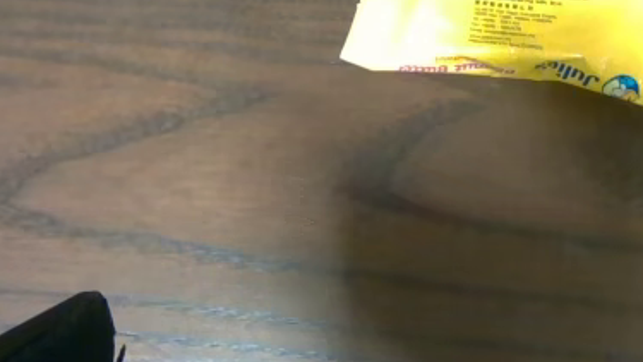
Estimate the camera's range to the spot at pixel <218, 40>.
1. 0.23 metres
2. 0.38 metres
1. 0.23 metres
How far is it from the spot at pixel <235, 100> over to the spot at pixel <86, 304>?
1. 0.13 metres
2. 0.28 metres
1. 0.13 metres
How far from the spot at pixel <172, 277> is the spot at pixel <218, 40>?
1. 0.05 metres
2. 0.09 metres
2. 0.09 metres
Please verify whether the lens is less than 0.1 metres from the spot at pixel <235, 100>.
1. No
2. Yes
1. No
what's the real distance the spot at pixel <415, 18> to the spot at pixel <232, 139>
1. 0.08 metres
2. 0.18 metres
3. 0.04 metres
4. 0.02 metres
1. 0.08 metres
